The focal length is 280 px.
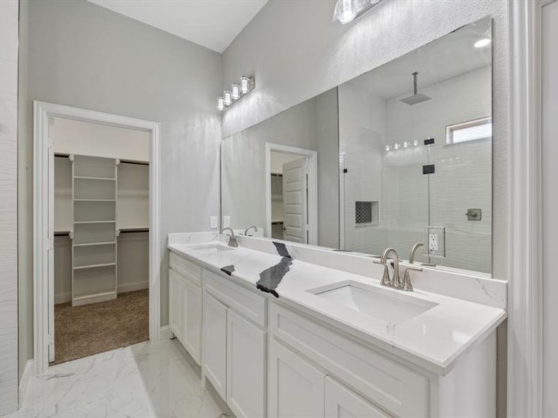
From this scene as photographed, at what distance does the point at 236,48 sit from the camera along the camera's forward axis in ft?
9.03

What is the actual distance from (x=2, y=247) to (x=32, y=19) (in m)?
1.70

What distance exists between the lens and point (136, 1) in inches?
92.9

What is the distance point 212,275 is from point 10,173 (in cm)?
140

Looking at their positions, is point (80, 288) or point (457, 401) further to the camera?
point (80, 288)

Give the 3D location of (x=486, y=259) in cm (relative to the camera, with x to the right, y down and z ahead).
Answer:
(80, 19, 103)

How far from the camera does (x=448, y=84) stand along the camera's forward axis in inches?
44.9

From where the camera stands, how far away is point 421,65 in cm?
122

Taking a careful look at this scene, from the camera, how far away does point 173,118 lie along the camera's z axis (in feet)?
9.01

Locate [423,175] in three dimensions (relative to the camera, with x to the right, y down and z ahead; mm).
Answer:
(653, -150, 1224)

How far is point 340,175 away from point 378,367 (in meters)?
1.06

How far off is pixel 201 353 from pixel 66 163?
10.5ft

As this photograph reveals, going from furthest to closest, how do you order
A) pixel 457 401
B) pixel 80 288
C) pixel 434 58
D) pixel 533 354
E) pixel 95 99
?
1. pixel 80 288
2. pixel 95 99
3. pixel 434 58
4. pixel 533 354
5. pixel 457 401

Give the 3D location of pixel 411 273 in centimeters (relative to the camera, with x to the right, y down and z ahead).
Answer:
(59, 29, 121)

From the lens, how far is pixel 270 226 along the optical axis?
226cm

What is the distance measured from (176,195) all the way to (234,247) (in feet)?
2.55

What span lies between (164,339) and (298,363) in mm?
2090

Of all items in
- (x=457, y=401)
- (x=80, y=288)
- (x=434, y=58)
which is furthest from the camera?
(x=80, y=288)

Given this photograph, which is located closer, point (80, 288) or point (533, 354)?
point (533, 354)

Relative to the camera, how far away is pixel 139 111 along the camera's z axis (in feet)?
8.51

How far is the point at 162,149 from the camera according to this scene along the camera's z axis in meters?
2.68

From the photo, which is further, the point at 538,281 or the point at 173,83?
the point at 173,83

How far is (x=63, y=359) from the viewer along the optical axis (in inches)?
92.5
